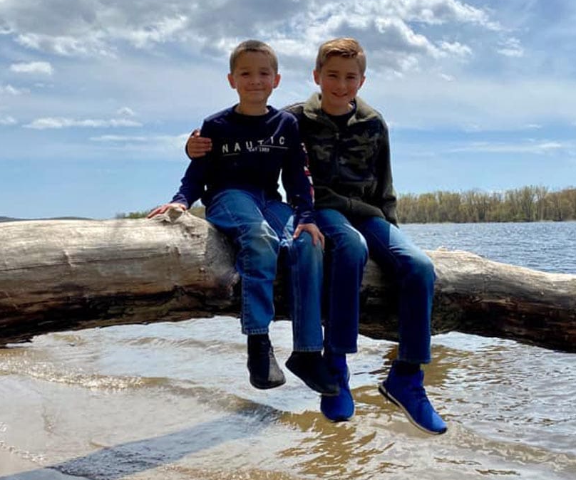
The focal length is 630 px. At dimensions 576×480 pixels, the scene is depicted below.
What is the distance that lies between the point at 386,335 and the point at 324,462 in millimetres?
1708

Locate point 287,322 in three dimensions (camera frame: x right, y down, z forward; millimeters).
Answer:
(-3, 1805, 13876)

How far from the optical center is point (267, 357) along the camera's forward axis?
332 centimetres

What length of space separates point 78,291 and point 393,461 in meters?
3.11

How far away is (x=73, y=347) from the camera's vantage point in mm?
10932

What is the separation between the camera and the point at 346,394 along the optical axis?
11.6ft

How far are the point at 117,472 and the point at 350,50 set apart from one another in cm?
361

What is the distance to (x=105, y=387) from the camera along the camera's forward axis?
25.5ft

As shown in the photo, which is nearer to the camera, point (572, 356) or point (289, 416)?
point (289, 416)

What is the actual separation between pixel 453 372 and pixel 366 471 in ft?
12.0

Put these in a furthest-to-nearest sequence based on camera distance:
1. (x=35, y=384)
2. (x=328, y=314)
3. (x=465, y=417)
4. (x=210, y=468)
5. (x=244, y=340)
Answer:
(x=244, y=340)
(x=35, y=384)
(x=465, y=417)
(x=210, y=468)
(x=328, y=314)

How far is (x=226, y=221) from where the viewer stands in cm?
356

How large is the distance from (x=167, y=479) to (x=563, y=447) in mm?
3378

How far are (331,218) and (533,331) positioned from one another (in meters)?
1.73

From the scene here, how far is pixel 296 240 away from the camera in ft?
11.2

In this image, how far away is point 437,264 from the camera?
160 inches

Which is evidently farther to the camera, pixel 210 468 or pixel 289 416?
pixel 289 416

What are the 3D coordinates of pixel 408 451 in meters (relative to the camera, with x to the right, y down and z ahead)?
(1.01, 1.77, 5.37)

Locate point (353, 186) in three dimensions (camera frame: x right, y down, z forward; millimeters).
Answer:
(402, -328, 3814)

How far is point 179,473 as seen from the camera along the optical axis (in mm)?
4956

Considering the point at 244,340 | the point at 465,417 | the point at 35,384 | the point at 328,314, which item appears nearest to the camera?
the point at 328,314

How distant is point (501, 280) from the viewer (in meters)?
4.12

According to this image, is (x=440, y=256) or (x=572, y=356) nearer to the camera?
(x=440, y=256)
